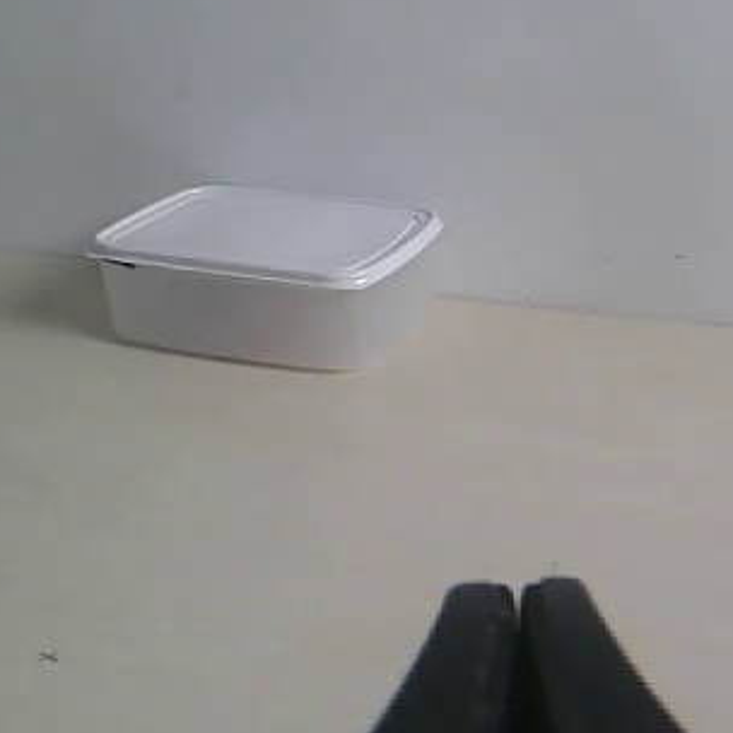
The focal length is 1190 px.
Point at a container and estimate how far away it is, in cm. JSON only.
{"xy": [220, 271], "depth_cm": 67.4}
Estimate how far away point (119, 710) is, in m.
0.432
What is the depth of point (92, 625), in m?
0.475
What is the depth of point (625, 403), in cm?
65.1
